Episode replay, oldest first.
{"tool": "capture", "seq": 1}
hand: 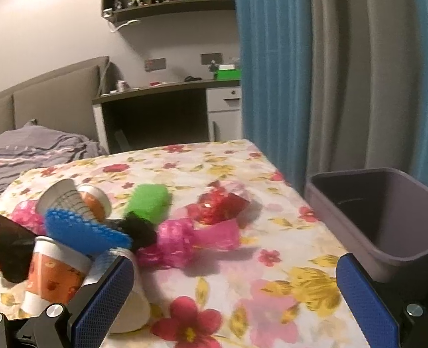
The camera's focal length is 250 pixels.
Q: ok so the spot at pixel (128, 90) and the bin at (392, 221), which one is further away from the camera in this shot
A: the spot at pixel (128, 90)
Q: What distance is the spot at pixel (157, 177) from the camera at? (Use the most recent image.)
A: 53.4 centimeters
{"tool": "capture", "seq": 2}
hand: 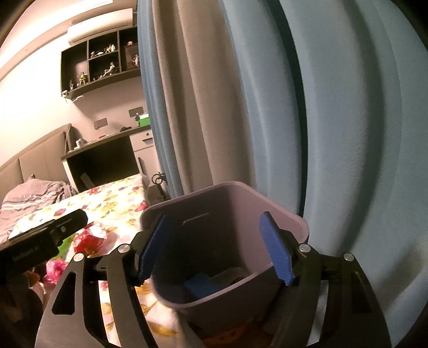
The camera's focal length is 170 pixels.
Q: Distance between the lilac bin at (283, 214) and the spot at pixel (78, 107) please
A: 216.5 centimeters
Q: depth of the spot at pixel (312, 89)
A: 13.8 centimeters
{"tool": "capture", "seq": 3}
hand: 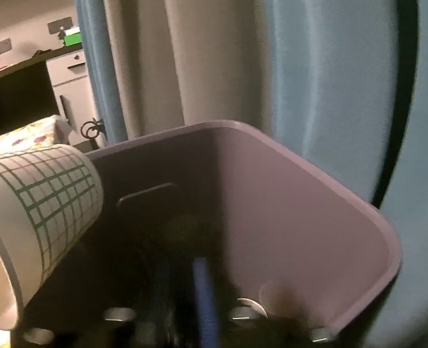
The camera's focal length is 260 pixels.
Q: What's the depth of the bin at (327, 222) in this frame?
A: 19.1 centimeters
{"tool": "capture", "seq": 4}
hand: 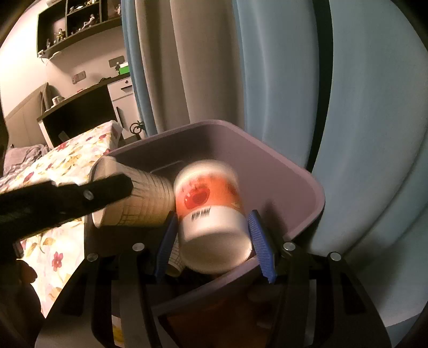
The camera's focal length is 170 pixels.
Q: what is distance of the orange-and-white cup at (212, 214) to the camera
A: 10.0 centimeters
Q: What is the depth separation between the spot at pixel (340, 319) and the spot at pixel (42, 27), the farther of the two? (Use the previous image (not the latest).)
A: 118.0 centimeters
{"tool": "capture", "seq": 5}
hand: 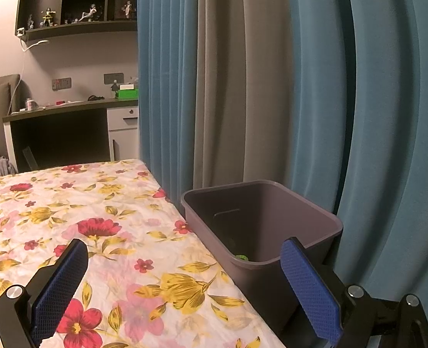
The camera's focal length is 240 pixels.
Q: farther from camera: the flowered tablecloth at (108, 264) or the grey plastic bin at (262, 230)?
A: the grey plastic bin
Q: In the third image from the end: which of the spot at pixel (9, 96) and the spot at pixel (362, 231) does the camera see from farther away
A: the spot at pixel (9, 96)
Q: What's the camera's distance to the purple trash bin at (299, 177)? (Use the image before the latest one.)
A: 16.3 centimeters
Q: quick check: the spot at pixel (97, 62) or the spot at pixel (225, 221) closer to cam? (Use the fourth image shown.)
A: the spot at pixel (225, 221)
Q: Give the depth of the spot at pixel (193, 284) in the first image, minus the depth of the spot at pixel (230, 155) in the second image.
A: -12.3 centimeters
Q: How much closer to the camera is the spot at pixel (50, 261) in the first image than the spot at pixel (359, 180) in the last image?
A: 13.5 centimeters
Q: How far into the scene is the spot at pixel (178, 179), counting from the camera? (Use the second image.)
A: 62.1 centimeters
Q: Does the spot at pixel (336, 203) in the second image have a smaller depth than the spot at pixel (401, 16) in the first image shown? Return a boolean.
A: true
